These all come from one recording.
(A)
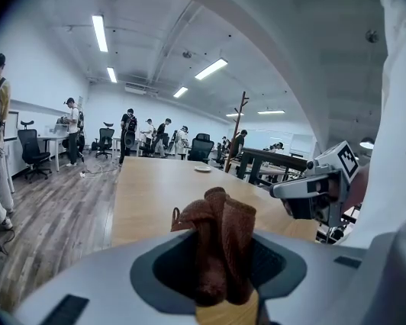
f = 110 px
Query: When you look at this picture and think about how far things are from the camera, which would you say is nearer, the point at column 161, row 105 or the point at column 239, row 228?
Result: the point at column 239, row 228
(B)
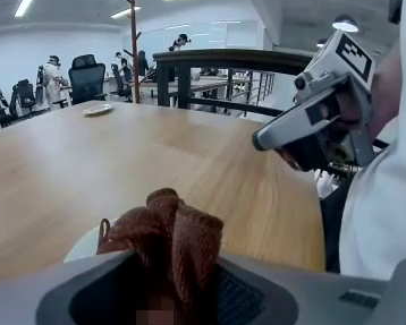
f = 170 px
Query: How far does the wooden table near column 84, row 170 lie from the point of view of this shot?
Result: around 0.9ft
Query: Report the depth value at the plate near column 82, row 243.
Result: around 0.5ft
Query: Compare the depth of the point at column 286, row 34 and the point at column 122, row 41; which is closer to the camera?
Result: the point at column 286, row 34
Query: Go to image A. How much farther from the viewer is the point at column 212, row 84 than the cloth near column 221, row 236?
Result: around 14.2ft
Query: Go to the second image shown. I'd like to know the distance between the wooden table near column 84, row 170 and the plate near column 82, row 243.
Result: around 0.6ft
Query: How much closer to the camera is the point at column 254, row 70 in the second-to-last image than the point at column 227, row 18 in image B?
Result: 4.3ft
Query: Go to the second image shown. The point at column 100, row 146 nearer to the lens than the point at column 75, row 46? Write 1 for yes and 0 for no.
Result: 1
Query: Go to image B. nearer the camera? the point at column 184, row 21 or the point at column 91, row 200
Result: the point at column 91, row 200
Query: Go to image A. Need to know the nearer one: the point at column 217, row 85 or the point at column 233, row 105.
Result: the point at column 217, row 85
